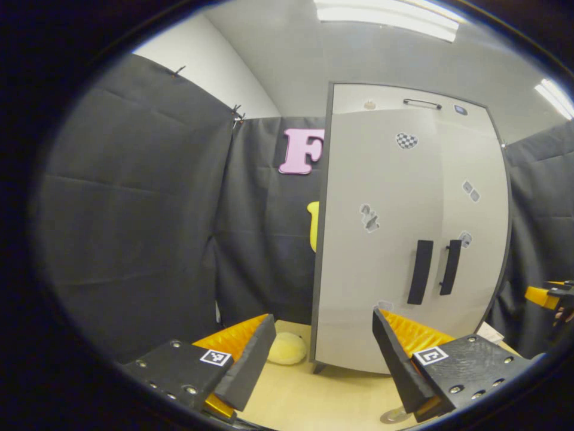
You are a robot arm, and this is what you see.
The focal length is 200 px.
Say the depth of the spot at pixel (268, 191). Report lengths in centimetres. 106.8
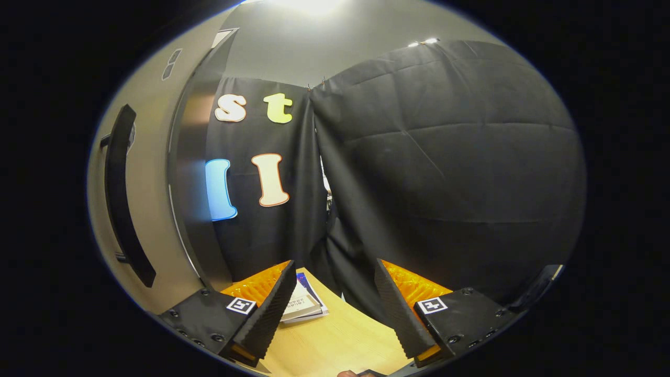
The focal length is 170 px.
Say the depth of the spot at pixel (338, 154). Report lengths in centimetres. 83.6
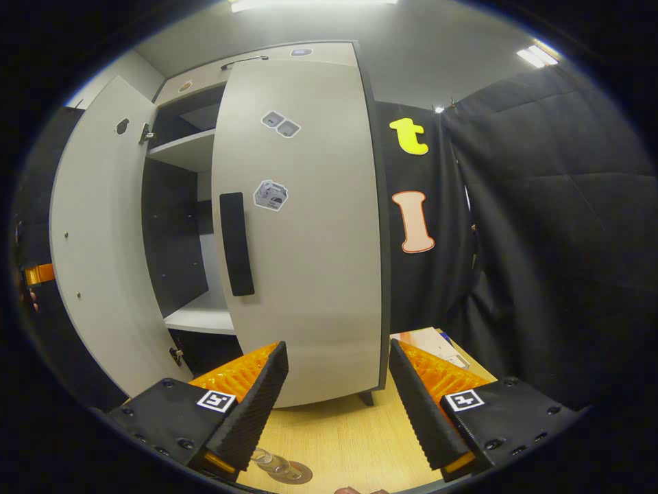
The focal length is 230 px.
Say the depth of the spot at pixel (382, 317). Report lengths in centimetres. 36.7
